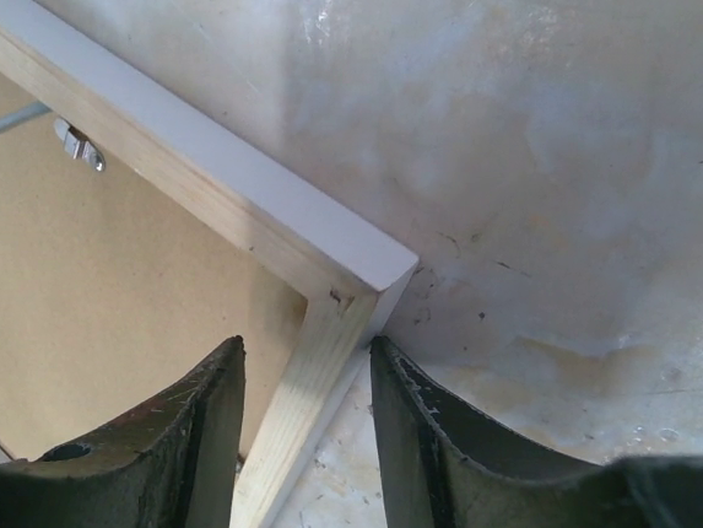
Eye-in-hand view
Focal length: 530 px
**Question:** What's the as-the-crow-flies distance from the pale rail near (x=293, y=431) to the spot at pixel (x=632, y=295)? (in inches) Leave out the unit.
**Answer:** 4.0

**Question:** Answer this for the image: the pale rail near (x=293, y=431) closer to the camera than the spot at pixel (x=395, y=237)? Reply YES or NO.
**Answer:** NO

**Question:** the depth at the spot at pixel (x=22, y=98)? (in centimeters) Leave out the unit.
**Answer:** 18.0

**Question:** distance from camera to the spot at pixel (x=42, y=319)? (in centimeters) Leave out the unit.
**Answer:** 24.0

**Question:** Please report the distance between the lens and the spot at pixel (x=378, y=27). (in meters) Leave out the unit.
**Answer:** 0.114

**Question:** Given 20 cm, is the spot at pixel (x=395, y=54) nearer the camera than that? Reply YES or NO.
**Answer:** YES

